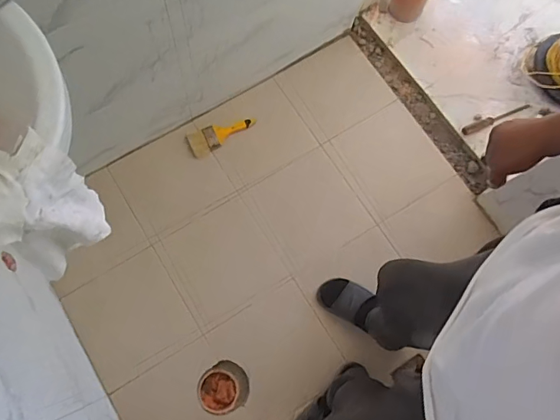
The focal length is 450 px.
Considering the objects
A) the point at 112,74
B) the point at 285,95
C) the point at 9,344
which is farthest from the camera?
the point at 285,95

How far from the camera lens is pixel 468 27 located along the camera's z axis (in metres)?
1.486

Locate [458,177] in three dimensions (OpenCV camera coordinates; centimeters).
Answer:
(52.8, -9.6, 139.9)

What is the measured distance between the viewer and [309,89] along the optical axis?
142.4 cm

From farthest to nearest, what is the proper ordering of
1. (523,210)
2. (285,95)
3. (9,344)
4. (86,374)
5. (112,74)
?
(285,95) → (523,210) → (86,374) → (112,74) → (9,344)

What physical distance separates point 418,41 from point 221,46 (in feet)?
2.202

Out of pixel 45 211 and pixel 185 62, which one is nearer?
pixel 45 211

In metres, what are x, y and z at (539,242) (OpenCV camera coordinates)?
(0.257, 0.032, 0.475)

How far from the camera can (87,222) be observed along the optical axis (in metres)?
0.580

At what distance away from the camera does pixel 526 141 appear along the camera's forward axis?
577 mm

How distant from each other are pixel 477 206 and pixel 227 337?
2.669ft

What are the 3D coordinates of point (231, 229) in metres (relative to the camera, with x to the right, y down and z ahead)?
(-0.143, 0.057, 1.307)

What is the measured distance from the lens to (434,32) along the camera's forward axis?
146.7cm

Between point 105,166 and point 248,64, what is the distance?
503mm

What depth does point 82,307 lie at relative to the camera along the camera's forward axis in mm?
1181

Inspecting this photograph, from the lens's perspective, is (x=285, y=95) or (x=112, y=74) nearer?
(x=112, y=74)

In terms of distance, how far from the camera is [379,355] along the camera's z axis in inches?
48.91

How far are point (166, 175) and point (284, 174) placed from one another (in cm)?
35.4

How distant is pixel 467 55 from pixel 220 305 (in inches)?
42.53

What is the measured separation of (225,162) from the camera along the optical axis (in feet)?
4.444

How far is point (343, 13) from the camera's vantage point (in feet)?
4.436

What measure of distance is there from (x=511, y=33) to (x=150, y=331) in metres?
1.432

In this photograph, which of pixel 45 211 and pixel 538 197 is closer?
pixel 45 211
